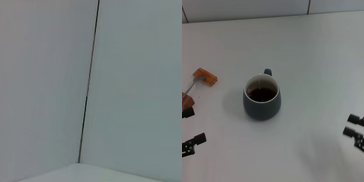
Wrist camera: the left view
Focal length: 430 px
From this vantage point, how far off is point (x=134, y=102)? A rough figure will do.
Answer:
94 centimetres
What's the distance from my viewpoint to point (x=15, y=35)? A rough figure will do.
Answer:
73 centimetres
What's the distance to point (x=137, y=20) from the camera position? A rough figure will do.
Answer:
93 centimetres
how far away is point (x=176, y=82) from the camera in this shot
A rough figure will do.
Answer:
90 centimetres
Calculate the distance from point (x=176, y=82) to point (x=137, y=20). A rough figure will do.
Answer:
16 centimetres
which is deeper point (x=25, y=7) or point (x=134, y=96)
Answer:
point (x=134, y=96)
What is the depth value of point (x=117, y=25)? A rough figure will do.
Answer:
96 centimetres
